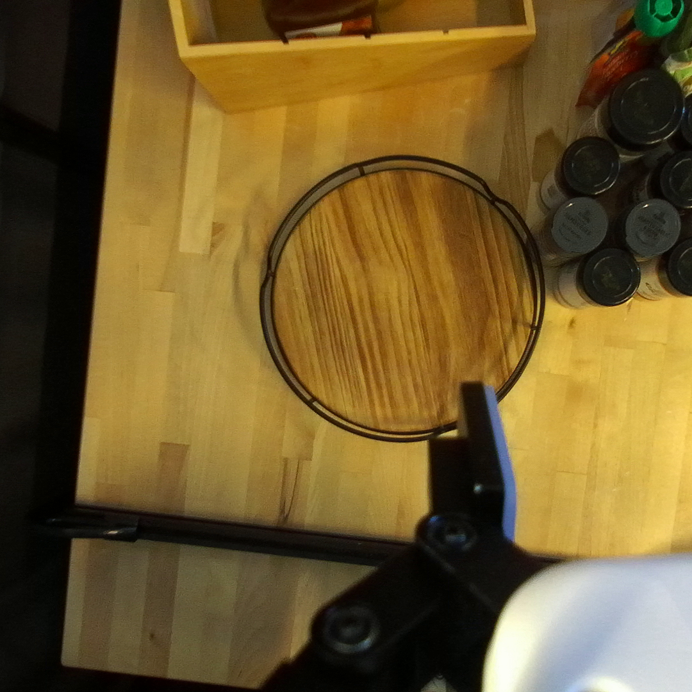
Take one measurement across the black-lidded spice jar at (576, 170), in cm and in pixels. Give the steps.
True size ≈ 4.0 cm
Opposite edges: (569, 144), (584, 195)
Apparent size = √((584 − 569)² + (195 − 144)²) = 53 px
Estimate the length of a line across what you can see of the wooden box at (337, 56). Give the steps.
True size ≈ 27.9 cm
Opposite edges: (180, 56), (520, 56)
Apparent size = 520 − 180 = 340 px
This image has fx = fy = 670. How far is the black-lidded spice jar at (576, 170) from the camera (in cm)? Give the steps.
Depth = focal length × true size ÷ apparent size = 670 × 4.0 ÷ 53 = 50.6 cm
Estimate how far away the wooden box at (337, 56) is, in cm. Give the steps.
Depth = focal length × true size ÷ apparent size = 670 × 27.9 ÷ 340 = 55.0 cm
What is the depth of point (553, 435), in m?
0.615
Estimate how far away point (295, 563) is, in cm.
62.6
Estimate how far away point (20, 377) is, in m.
0.752
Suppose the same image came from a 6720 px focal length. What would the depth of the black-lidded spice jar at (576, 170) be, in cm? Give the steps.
Depth = focal length × true size ÷ apparent size = 6720 × 4.0 ÷ 53 = 507.2 cm
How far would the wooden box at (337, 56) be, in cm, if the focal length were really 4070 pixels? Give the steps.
Depth = focal length × true size ÷ apparent size = 4070 × 27.9 ÷ 340 = 334.0 cm
